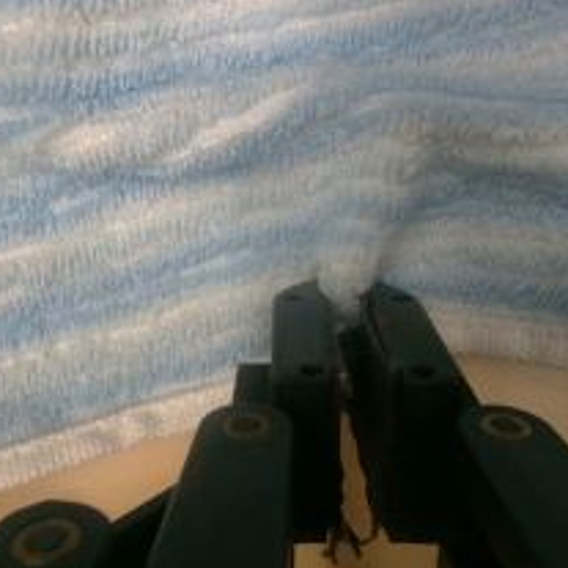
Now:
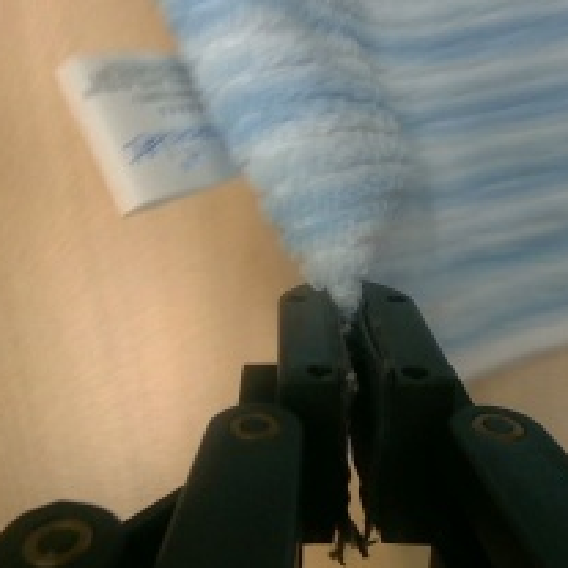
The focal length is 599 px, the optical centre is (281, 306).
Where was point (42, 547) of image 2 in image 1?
on the gripper
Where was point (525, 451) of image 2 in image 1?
on the gripper
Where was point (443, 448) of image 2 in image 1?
on the gripper
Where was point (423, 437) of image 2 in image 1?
on the gripper
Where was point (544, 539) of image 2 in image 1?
on the gripper
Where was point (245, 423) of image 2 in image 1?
on the gripper
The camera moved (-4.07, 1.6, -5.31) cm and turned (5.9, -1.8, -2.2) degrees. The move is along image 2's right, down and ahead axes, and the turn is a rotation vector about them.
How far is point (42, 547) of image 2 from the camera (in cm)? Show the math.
Match in image 1: it moves with the camera, so can't triangulate
Depth ≈ 5.7 cm
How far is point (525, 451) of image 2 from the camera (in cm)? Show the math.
Match in image 1: it moves with the camera, so can't triangulate
Depth ≈ 6.7 cm
